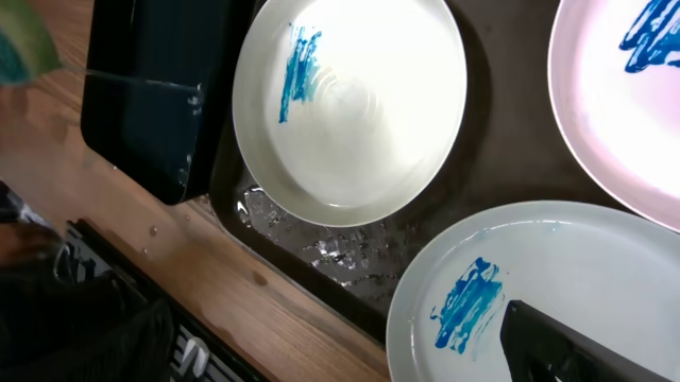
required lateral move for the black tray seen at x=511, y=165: right
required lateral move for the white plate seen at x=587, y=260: right
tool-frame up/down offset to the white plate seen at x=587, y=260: 4.6 centimetres down
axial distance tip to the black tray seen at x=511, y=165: 12.6 centimetres
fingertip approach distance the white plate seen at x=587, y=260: 8.9 centimetres
